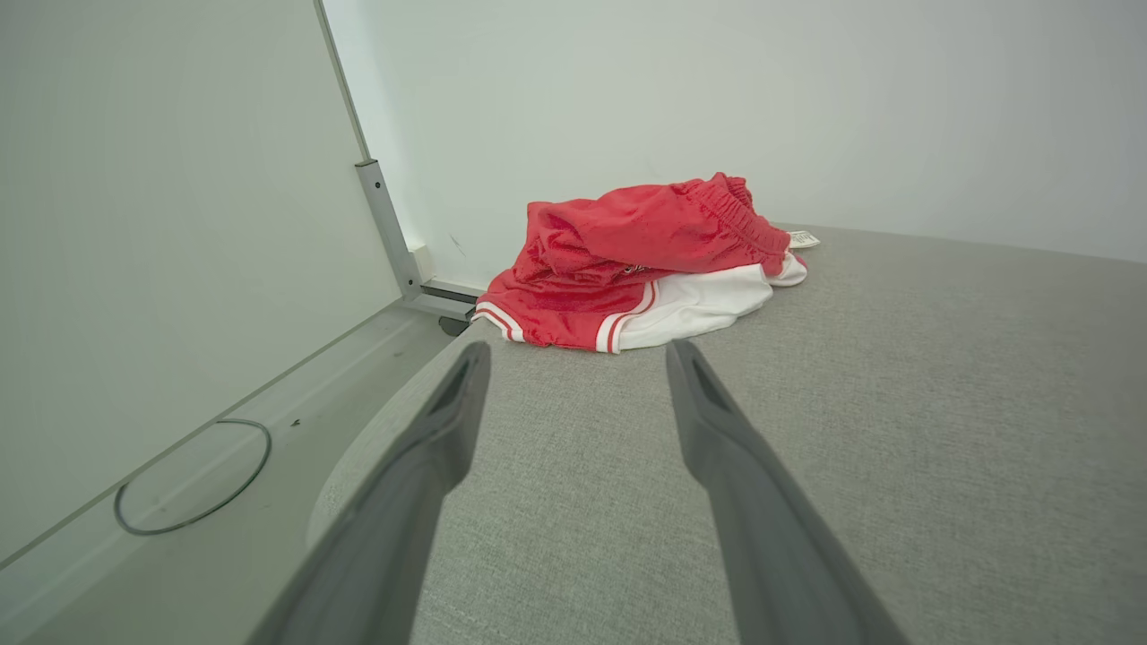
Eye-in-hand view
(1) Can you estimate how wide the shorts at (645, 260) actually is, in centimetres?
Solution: approx. 12.2 cm
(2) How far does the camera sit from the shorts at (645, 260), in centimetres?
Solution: approx. 30.3 cm
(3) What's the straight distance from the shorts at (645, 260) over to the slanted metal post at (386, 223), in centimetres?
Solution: approx. 76.6 cm
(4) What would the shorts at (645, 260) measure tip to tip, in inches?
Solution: approx. 10.5 in
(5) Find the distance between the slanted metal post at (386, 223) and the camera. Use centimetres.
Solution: approx. 90.1 cm
